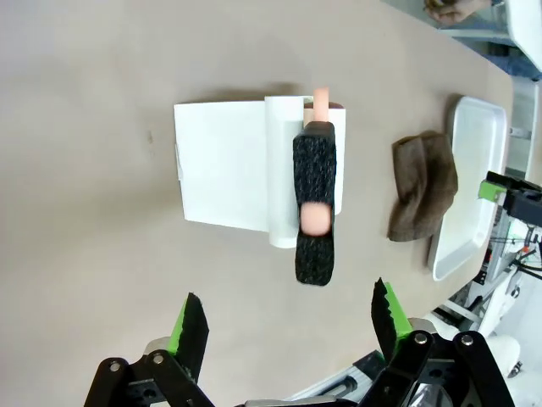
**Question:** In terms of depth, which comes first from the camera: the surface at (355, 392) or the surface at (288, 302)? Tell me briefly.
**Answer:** It's the surface at (288, 302).

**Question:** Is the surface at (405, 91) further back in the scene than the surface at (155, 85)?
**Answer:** yep

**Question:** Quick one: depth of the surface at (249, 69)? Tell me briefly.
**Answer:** Roughly 255 mm.

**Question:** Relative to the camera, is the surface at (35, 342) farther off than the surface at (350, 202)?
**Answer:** nope

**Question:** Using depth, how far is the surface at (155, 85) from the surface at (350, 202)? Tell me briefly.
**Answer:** They're about 265 mm apart.

